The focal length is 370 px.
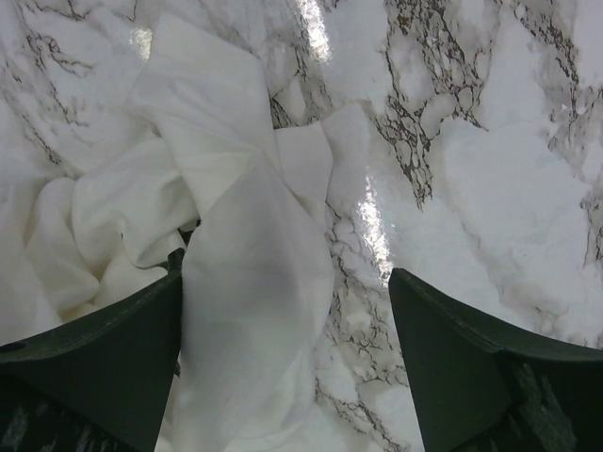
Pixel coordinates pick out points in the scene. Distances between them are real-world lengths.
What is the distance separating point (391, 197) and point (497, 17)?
0.109 m

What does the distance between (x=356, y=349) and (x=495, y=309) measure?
0.331 ft

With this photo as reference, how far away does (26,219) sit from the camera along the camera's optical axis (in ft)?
0.604

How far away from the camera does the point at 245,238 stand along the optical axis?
0.131m

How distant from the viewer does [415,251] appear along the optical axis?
0.240 metres

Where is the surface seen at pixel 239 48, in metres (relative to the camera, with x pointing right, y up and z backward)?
(-0.035, 0.097, -0.198)

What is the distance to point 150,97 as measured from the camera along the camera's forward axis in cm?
20.1

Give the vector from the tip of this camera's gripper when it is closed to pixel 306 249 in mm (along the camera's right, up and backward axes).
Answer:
(7, 9, -33)

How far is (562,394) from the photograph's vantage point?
0.052 meters

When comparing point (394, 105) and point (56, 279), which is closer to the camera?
point (56, 279)

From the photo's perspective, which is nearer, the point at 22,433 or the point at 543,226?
the point at 22,433

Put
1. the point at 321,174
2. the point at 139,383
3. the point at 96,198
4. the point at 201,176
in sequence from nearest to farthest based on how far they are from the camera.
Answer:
the point at 139,383 → the point at 201,176 → the point at 96,198 → the point at 321,174

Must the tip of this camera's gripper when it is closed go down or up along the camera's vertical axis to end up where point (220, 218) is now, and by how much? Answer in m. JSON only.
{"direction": "up", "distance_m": 0.023}

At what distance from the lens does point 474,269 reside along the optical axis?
9.62 inches

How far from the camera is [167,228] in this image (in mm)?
153

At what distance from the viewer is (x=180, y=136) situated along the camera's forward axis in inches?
5.54

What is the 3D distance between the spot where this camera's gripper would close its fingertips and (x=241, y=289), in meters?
0.021

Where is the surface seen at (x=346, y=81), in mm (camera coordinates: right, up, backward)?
(23, 81, -203)

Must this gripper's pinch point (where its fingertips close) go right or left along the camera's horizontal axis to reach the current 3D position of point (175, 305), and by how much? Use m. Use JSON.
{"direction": "left", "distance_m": 0.039}

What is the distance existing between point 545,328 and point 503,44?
7.59 inches

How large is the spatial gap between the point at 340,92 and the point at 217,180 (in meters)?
0.104

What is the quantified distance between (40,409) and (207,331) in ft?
0.242

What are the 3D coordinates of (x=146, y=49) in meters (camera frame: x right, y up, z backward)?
(-0.085, 0.097, -0.199)

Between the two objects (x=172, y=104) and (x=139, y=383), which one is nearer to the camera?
(x=139, y=383)

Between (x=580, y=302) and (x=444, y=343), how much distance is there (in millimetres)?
226

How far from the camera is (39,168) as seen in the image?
0.731 feet

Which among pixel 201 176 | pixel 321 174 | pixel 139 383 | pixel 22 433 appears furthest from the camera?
pixel 321 174
